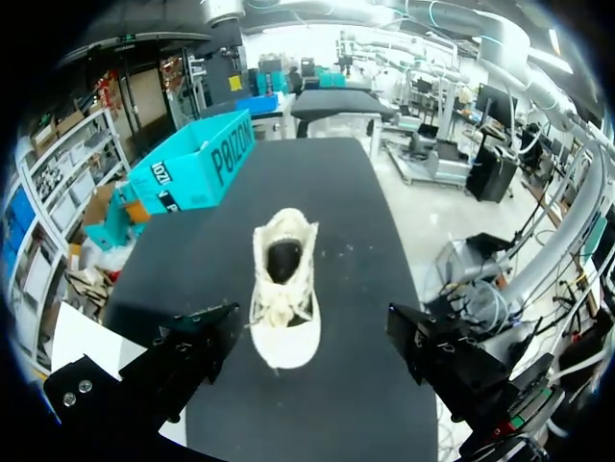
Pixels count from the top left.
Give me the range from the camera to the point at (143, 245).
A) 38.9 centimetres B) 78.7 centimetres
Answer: A)
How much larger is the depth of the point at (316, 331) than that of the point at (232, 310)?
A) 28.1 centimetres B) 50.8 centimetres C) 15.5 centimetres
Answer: C)
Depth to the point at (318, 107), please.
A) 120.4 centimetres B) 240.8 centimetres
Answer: A)
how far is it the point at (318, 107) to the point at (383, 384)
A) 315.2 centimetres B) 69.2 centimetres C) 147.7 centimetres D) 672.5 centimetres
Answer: C)
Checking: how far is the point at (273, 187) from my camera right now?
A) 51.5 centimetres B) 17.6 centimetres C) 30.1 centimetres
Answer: A)
